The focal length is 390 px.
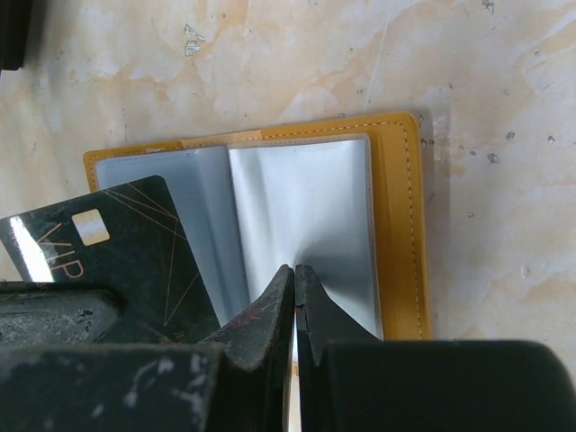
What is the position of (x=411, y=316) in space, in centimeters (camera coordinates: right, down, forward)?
(4.3, 3.5, 13.2)

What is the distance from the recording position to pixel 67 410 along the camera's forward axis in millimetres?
31

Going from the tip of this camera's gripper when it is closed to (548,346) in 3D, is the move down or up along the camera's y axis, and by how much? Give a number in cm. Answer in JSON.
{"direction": "down", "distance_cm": 1.9}

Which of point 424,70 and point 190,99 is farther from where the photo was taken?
point 190,99

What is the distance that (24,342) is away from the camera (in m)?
0.129

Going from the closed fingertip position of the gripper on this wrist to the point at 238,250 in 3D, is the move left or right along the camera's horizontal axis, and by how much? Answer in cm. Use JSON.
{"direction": "left", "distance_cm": 2.4}

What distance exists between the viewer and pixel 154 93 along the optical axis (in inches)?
6.96

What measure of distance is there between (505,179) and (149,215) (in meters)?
0.119

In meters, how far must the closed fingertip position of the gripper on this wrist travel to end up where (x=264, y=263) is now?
0.017

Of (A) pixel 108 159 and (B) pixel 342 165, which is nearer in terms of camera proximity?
(B) pixel 342 165

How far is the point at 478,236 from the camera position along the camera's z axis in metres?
0.119

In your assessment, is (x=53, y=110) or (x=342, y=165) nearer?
(x=342, y=165)

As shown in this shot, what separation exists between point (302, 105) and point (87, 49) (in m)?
0.123

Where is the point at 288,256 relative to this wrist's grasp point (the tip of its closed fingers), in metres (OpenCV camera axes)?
(-0.003, -0.005, 0.004)

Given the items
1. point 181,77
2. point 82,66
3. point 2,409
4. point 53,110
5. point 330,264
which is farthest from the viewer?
point 53,110

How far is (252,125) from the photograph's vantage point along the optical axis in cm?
15.3

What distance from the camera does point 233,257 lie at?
0.538ft

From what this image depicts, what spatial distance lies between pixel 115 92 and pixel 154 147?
3.5cm

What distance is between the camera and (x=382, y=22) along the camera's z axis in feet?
0.393

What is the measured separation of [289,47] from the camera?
13.8 cm

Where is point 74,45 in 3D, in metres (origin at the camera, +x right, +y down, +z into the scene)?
(-0.106, -0.085, 0.198)

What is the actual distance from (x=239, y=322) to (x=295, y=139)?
0.075 metres

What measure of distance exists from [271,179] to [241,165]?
0.047ft

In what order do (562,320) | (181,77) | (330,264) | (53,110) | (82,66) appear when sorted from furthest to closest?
(53,110), (82,66), (181,77), (330,264), (562,320)

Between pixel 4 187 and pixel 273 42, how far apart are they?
0.750ft

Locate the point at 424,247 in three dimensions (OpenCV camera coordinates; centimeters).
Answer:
(4.5, 1.0, 12.6)

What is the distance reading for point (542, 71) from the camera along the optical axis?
10.1 centimetres
